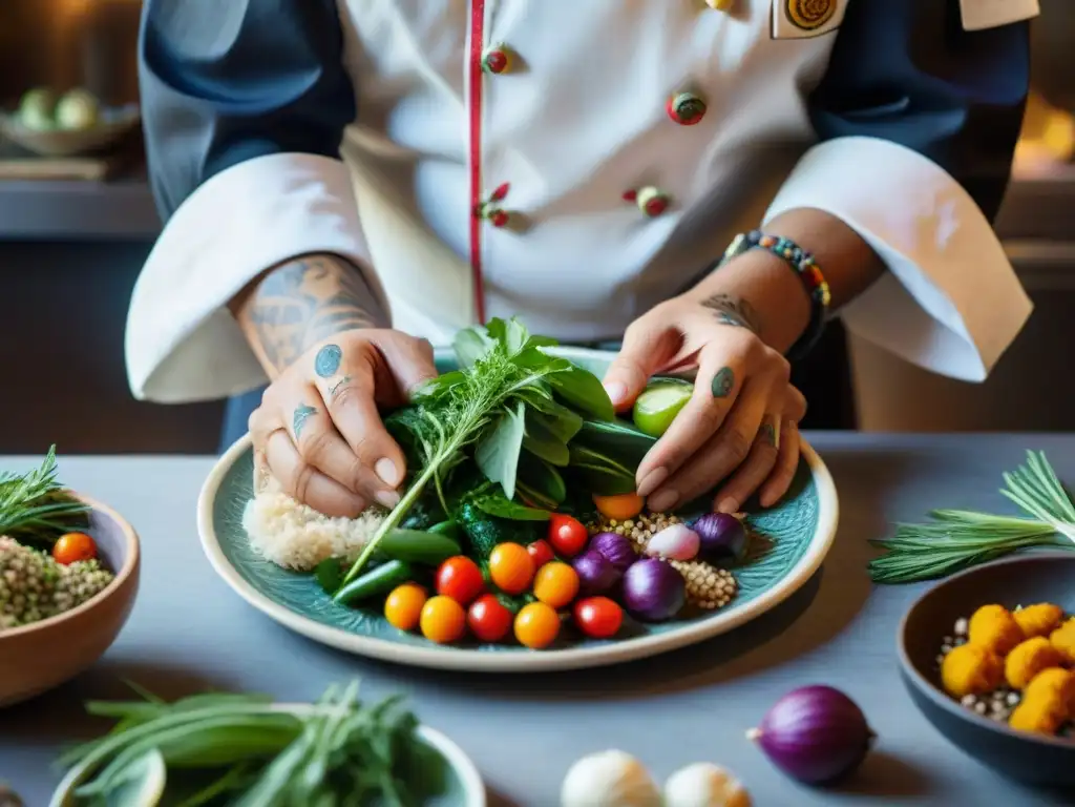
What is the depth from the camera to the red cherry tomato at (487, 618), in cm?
87.4
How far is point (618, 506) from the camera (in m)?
1.037
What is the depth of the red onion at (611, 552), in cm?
95.1
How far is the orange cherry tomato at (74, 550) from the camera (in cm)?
85.2
